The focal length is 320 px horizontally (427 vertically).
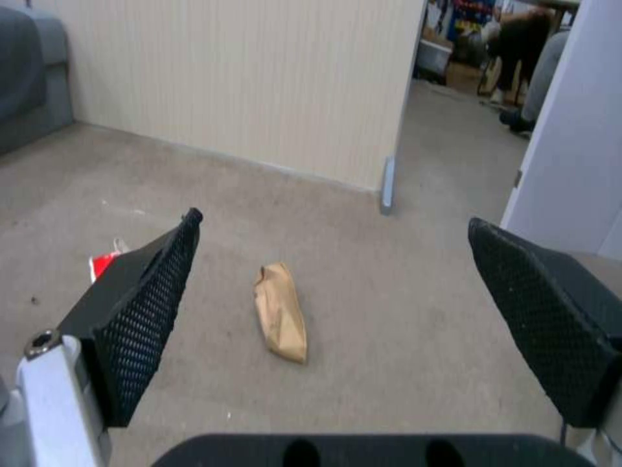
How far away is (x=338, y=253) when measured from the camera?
0.89 meters

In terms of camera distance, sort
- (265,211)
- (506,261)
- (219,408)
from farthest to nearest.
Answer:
(265,211) → (219,408) → (506,261)

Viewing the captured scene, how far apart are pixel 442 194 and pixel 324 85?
607 millimetres

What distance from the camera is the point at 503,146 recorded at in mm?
2102

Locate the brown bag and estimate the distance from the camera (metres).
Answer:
(280, 320), 0.604 metres

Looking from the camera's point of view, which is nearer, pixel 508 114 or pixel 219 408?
pixel 219 408

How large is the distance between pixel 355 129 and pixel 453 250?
1.508 ft

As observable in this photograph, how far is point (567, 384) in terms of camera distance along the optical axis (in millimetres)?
78

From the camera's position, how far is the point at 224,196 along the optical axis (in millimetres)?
1016

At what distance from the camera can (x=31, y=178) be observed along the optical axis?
91.7 cm

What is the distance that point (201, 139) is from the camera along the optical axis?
1.22 m

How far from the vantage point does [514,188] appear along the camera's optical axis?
1023mm

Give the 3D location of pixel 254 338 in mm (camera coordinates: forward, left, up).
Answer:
(626, 115, -152)

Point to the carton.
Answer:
(103, 263)

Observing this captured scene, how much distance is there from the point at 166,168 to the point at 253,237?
43.1 centimetres

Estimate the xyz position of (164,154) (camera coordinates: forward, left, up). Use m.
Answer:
(1.166, 0.545, 0.224)

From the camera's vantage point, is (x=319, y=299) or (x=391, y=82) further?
(x=391, y=82)

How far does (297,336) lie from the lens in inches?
23.35

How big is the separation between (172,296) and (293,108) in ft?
3.63
